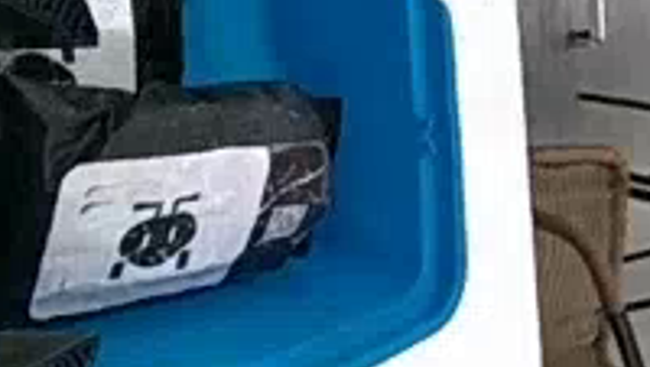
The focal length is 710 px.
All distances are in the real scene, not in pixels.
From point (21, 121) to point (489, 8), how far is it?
31.1 centimetres

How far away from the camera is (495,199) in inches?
16.67

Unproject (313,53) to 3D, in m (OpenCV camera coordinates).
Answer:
(-0.004, -0.052, 0.284)

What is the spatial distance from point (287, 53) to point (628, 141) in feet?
7.709

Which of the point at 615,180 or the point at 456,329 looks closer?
the point at 456,329

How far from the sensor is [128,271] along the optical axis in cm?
20.5

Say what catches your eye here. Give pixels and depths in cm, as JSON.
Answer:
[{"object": "corner pack", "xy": [170, 219], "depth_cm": 20.1}]

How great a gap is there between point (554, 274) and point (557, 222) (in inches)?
14.79

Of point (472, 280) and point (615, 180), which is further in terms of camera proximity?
point (615, 180)

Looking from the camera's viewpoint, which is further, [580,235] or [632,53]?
[632,53]

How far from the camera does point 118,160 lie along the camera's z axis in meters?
0.180

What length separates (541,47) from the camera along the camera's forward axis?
1.973 m

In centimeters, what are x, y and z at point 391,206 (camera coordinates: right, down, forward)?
(2.5, 0.9, 26.9)

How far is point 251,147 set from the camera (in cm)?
21.1

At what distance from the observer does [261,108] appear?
0.217m

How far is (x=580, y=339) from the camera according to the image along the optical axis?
133.8 centimetres

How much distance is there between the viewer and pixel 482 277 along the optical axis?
1.367 ft

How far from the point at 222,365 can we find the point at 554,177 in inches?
41.29
